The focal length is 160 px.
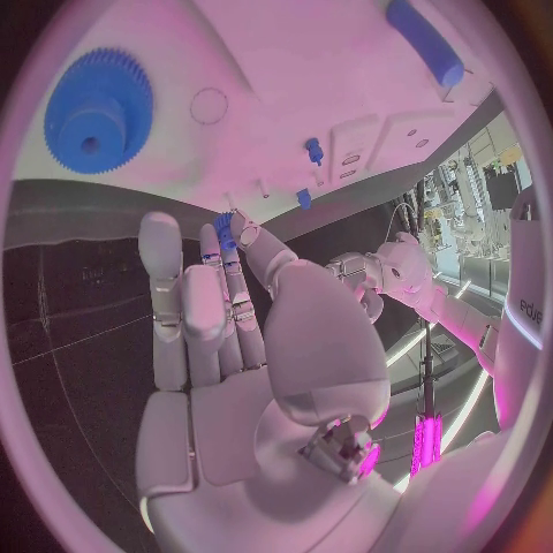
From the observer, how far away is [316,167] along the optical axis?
18.0 cm

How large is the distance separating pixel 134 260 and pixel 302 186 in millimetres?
662

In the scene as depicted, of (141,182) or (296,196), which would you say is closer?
(141,182)

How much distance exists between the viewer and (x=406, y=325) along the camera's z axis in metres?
1.10

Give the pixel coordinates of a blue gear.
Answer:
(97, 115)

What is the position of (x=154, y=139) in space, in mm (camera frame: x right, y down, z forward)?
(-75, -70, 68)

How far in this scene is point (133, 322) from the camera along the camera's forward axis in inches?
17.72

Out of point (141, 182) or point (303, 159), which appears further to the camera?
point (303, 159)

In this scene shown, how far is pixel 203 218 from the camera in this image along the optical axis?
8.47 inches

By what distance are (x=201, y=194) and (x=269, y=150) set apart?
0.267 feet

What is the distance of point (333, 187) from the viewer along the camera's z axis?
10.01 inches

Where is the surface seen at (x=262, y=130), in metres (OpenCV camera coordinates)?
(-0.007, -0.091, 0.101)

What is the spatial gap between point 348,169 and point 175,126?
20.9cm

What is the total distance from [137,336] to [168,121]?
0.66 metres

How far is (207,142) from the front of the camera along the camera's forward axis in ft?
0.30

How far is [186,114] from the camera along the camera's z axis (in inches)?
2.56

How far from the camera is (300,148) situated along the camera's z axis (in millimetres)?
135

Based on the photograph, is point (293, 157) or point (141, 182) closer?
point (141, 182)
